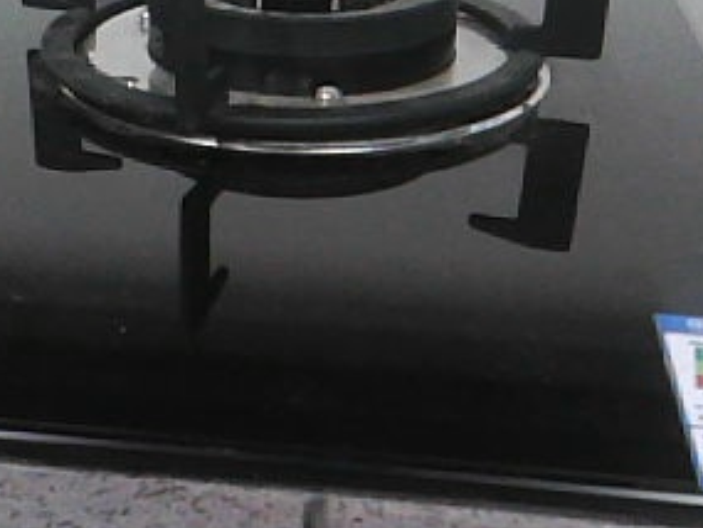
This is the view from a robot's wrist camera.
The photo places the point at (398, 33) at a depth of 39cm.
Of the point at (191, 43) and the point at (141, 425), the camera is closer to the point at (141, 425).
The depth of the point at (275, 87) minus the depth of the point at (171, 405) comes out to 14cm.
The z-distance from the camera to the point at (492, 134) is 39cm.
